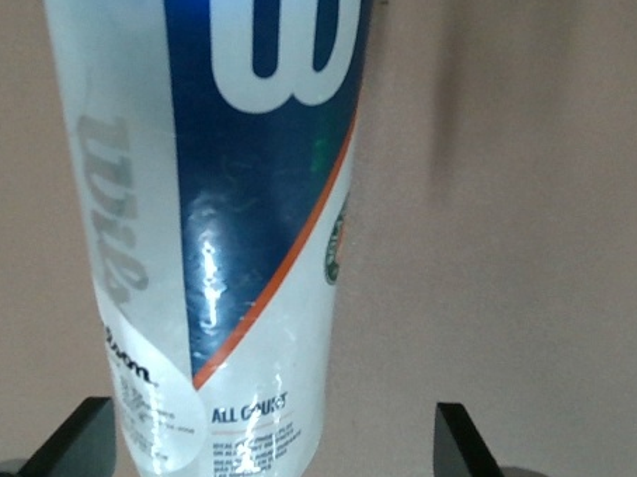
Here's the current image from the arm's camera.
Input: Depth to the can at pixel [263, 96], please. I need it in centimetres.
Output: 10.4 centimetres.
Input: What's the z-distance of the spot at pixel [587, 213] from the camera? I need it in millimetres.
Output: 203 millimetres.
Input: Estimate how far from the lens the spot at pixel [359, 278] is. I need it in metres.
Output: 0.219 metres.
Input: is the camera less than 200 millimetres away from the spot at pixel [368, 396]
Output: No.
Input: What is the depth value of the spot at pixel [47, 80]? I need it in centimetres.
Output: 17.4 centimetres.
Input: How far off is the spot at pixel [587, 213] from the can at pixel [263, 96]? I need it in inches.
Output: 5.9 inches.
